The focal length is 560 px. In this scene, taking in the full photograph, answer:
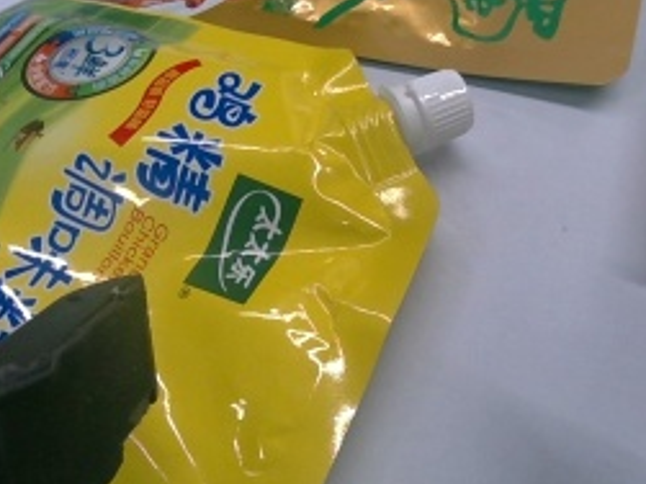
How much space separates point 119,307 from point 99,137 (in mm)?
97

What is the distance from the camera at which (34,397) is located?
0.064 meters

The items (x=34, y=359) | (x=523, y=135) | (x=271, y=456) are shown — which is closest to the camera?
(x=34, y=359)

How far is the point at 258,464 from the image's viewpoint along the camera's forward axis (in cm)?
12.1

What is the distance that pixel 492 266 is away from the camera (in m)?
0.155

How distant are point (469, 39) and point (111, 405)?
0.169 metres

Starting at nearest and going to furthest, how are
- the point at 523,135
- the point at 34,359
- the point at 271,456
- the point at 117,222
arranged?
the point at 34,359, the point at 271,456, the point at 117,222, the point at 523,135

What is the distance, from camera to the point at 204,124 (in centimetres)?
16.0

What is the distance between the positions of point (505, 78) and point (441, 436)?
0.402ft

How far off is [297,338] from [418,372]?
34mm

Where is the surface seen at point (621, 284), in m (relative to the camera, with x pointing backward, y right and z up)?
(-0.146, 0.082, -0.012)

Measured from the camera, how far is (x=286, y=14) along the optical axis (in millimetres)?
215

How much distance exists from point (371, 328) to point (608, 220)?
3.14 inches

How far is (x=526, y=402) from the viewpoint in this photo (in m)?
0.134

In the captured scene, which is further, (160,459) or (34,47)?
(34,47)

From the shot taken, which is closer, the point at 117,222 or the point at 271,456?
the point at 271,456

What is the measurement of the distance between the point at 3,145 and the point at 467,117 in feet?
0.437

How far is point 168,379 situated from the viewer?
132 mm

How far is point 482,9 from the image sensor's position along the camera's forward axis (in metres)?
0.199

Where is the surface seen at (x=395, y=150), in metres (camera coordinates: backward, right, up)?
(-0.155, 0.020, 0.025)

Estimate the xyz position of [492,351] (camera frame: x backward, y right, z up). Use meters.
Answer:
(-0.142, 0.045, -0.029)

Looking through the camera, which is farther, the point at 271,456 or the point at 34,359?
the point at 271,456

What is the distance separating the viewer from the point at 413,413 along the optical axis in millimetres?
137
